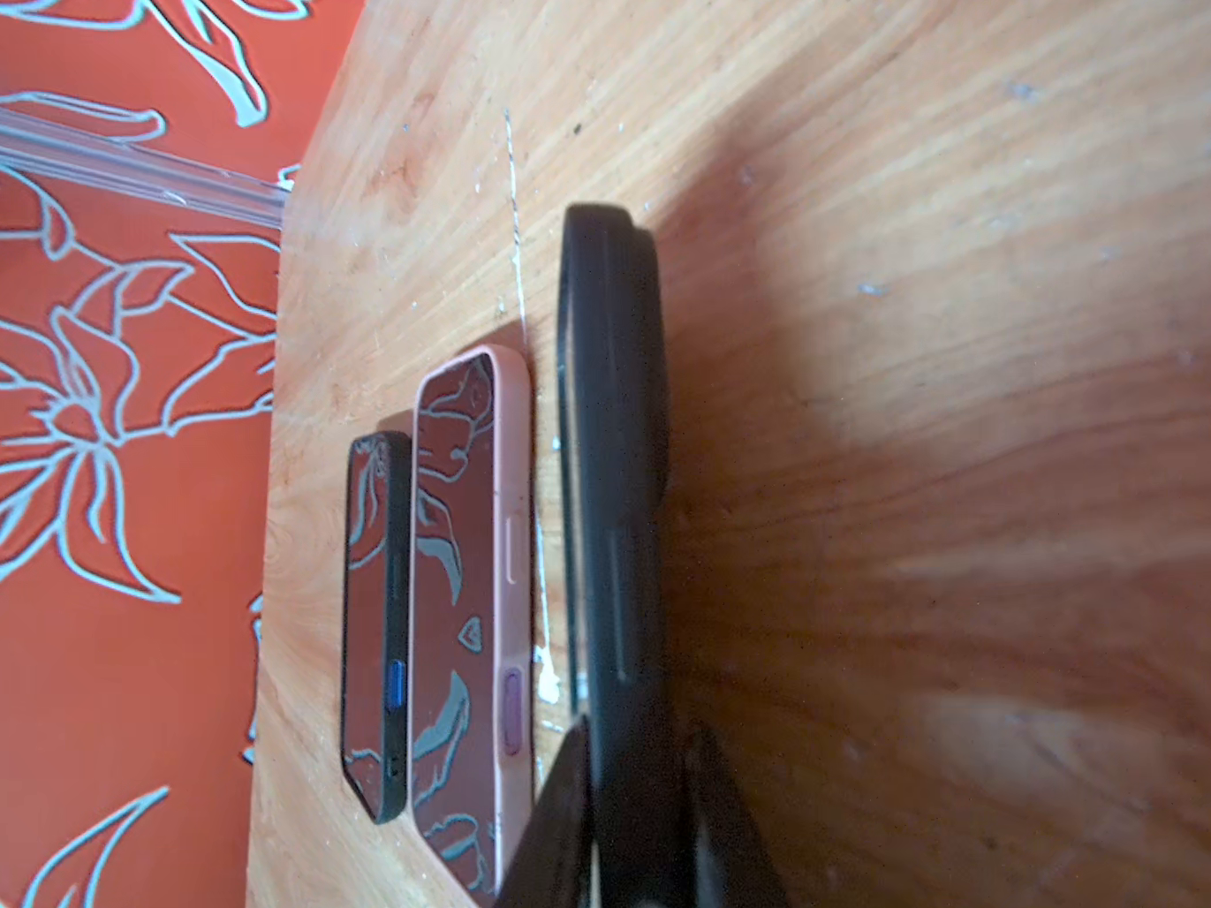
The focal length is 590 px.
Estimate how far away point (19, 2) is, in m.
0.430
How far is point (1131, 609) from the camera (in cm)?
6.7
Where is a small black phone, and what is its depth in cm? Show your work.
Position in the image: (644, 820)
Opposite edges: (567, 583), (659, 578)
Size in the image = √((659 − 567)² + (583 − 578)²) = 92 px
Real size ≈ 1.2 cm
Distance = focal length × real size ÷ size in the image = 590 × 1.2 ÷ 92 = 7.7 cm
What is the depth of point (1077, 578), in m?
0.071
